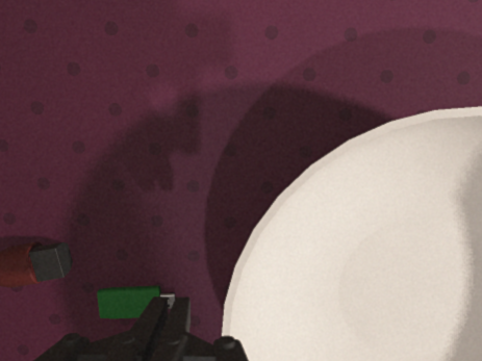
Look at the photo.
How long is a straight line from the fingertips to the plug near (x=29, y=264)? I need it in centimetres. 8 cm.
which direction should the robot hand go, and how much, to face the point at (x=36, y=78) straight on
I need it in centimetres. 7 cm left, 8 cm up.
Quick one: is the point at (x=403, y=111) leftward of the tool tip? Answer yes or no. No.
